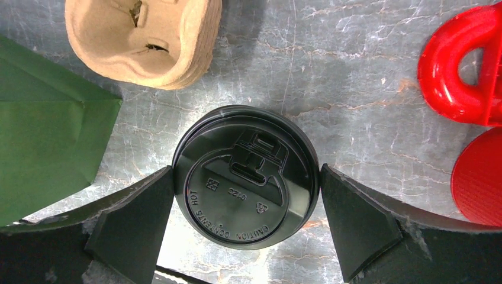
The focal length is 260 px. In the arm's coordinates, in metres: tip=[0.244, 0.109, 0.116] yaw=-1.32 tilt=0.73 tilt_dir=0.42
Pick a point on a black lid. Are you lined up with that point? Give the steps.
Black lid: at (246, 164)
Where the gripper would land, going straight down: (247, 171)
Error right in the picture ≈ 0.002 m
Error up in the picture ≈ 0.008 m
Picture right, in the arm's axes = (cos(yaw), sin(yaw)) = (cos(-1.32), sin(-1.32)) = (0.248, -0.969)
Picture up, in the arm's axes = (-sin(yaw), cos(yaw)) = (0.969, 0.248)
Move = error right × picture right + error up × picture up = 0.002 × (0.248, -0.969) + 0.008 × (0.969, 0.248) = (0.008, 0.000) m
Goal = tip + move = (0.244, 0.109) + (0.008, 0.000) = (0.252, 0.109) m
Distance to move = √(0.008² + 0.000²) = 0.008 m
Lined up (within 0.02 m)? 0.008 < 0.02, so yes
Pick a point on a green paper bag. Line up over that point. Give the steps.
Green paper bag: at (58, 110)
Where the gripper would land, going straight down: (247, 171)
Error right in the picture ≈ -0.154 m
Error up in the picture ≈ 0.033 m
Picture right, in the arm's axes = (cos(yaw), sin(yaw)) = (cos(-1.32), sin(-1.32)) = (0.248, -0.969)
Picture up, in the arm's axes = (-sin(yaw), cos(yaw)) = (0.969, 0.248)
Move = error right × picture right + error up × picture up = -0.154 × (0.248, -0.969) + 0.033 × (0.969, 0.248) = (-0.006, 0.157) m
Goal = tip + move = (0.244, 0.109) + (-0.006, 0.157) = (0.238, 0.266) m
Distance to move = √((-0.006)² + 0.157²) = 0.157 m
Lined up already (within 0.02 m)? 0.157 ≥ 0.02, so no
